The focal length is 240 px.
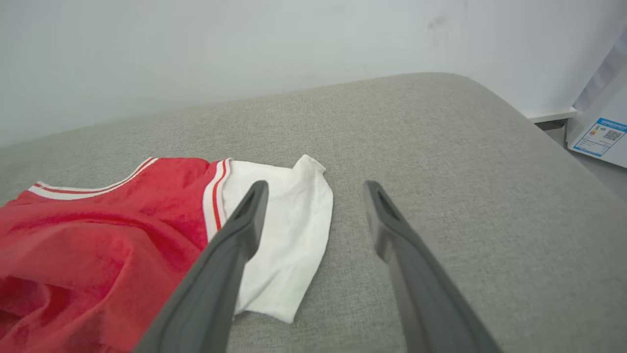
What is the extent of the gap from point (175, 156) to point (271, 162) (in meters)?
0.119

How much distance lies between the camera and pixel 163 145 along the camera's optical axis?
11.87 inches

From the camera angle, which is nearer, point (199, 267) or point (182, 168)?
point (199, 267)

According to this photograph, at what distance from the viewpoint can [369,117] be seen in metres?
0.302

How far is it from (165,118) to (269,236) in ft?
0.945

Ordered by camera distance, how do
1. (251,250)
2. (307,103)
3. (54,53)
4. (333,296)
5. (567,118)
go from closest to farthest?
(251,250) < (333,296) < (307,103) < (54,53) < (567,118)

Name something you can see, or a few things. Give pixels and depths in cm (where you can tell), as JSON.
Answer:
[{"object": "pale wall", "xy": [244, 49], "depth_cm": 48.2}, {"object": "blue label", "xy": [600, 137]}]

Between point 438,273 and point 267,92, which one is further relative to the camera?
point 267,92

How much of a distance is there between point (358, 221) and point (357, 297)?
0.195 ft

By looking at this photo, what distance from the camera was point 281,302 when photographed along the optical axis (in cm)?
16.3

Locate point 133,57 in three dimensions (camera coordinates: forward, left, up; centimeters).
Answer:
(46.4, 35.7, 23.5)

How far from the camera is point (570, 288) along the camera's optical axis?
15.8cm

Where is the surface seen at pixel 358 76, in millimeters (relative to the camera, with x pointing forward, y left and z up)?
(549, -107, 227)

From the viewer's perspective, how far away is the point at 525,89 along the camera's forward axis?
62.9 centimetres

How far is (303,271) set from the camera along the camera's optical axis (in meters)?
0.177

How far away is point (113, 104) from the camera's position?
52.6 centimetres

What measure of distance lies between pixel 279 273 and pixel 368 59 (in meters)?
0.500

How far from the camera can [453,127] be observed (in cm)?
28.0
